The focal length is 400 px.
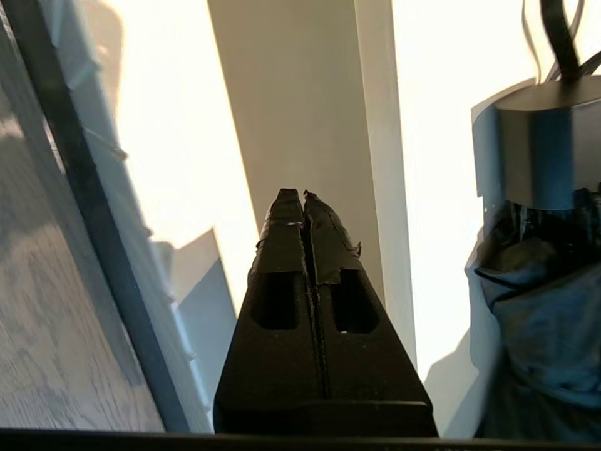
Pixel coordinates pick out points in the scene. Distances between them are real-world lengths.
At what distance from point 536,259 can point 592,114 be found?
0.187 ft

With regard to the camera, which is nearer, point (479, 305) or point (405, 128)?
point (405, 128)

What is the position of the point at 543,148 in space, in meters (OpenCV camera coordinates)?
(0.089, -0.028, 0.156)

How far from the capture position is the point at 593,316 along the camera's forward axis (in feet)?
0.528

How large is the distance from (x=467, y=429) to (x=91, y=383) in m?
0.499

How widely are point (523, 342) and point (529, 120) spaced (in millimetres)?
95

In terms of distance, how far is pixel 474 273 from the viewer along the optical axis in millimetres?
195

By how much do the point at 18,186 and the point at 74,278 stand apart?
13.0cm

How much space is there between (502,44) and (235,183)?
170 millimetres

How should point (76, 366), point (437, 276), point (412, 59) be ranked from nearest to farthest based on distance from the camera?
point (412, 59), point (437, 276), point (76, 366)

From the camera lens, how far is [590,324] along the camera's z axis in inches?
6.39

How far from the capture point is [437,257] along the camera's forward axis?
179 mm

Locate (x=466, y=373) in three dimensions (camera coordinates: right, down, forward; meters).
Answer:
(0.085, 0.076, 0.214)

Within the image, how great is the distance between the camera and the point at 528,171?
164 mm

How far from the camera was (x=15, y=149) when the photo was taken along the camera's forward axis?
0.419 meters

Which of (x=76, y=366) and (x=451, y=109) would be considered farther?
(x=76, y=366)

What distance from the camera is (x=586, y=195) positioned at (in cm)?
15.7

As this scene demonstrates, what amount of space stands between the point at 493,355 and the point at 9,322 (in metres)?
0.516

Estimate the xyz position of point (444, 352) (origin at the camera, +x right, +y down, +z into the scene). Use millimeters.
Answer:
(69, 61, 200)

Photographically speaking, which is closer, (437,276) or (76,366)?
(437,276)

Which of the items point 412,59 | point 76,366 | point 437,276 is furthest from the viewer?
point 76,366

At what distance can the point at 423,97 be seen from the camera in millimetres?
153

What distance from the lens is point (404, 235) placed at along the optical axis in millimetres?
169
